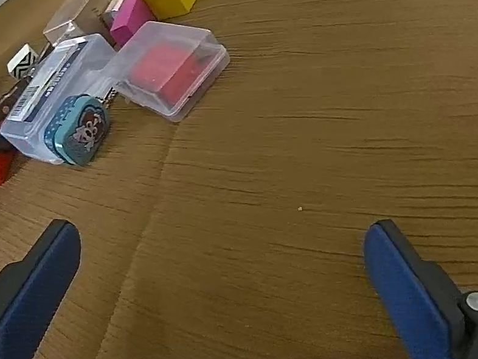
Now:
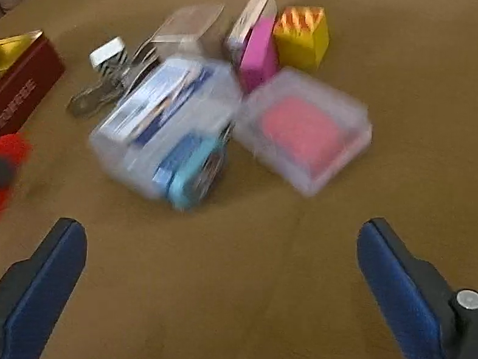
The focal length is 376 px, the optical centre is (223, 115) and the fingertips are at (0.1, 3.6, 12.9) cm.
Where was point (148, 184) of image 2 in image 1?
[46, 151]
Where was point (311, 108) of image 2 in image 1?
[172, 47]
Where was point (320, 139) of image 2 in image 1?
[179, 71]
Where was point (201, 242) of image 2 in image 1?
[92, 189]
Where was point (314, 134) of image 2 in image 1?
[174, 68]
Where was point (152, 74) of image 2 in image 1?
[45, 61]
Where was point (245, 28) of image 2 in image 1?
out of view
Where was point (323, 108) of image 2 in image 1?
[181, 44]
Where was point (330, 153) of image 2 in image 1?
[189, 81]
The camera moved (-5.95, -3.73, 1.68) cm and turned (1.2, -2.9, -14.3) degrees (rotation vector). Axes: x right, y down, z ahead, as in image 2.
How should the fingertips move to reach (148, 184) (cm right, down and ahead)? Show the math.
Match in image 1: (46, 151)
Lens distortion: too large to triangulate
Estimated depth ≈ 19.6 cm
Right of the camera = (x - centre x) · depth / focal length = (148 - 223) · 19.6 / 376 = -3.9 cm
Down from the camera = (y - centre y) · depth / focal length = (184 - 115) · 19.6 / 376 = 3.6 cm
Offset = (right, down, depth) - fingertips = (-3.9, 3.6, 19.6) - (0.1, 3.6, 12.9) = (-4.0, 0.0, 6.7) cm
If I closed now, would that point be between the fingertips? no
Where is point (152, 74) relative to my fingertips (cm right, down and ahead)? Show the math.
Match in image 1: (45, 61)
Lens distortion: too large to triangulate
Estimated depth ≈ 24.3 cm
Right of the camera = (x - centre x) · depth / focal length = (152 - 223) · 24.3 / 376 = -4.6 cm
Down from the camera = (y - centre y) · depth / focal length = (74 - 115) · 24.3 / 376 = -2.6 cm
Offset = (right, down, depth) - fingertips = (-4.6, -2.6, 24.3) - (0.1, 3.6, 12.9) = (-4.7, -6.2, 11.4) cm
If I closed now, would that point be between the fingertips? no
